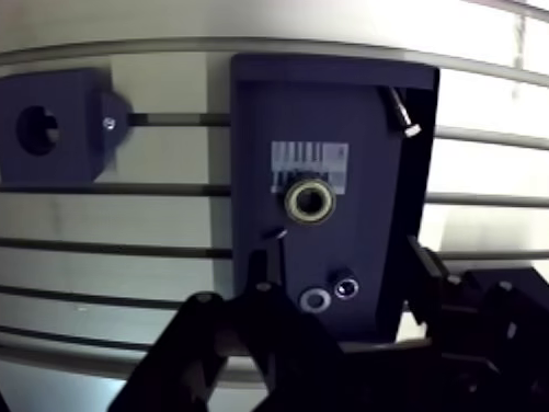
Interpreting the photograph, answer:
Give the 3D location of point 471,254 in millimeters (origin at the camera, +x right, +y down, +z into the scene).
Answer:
(164, 40, 321)

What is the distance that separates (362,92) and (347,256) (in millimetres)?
120

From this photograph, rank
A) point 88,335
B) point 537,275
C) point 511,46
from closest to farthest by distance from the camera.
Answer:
point 511,46
point 537,275
point 88,335

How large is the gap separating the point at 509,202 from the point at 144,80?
292 mm

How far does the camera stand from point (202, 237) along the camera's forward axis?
30.4 centimetres

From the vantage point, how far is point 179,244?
1.001 feet

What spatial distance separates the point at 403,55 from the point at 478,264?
183mm

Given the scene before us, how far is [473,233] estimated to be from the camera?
0.31 meters

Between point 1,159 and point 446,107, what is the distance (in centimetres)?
31.2

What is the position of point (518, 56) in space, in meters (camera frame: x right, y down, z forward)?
(0.178, -0.109, 0.254)

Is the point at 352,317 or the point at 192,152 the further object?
the point at 352,317

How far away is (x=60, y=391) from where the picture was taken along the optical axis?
0.35 m

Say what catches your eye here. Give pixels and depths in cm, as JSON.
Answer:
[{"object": "bearing", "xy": [308, 201], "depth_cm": 28.3}, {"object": "counter", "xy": [529, 175], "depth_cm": 29.2}, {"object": "housing", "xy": [48, 125], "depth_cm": 26.5}, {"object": "screw", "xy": [404, 113], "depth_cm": 25.3}, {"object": "tray", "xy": [354, 119], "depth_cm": 26.6}]

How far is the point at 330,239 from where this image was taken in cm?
30.0

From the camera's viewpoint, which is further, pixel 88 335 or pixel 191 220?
pixel 88 335

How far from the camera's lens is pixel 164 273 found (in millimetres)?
316

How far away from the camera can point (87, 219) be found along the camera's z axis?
11.64 inches

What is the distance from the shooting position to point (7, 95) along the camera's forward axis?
0.23 metres
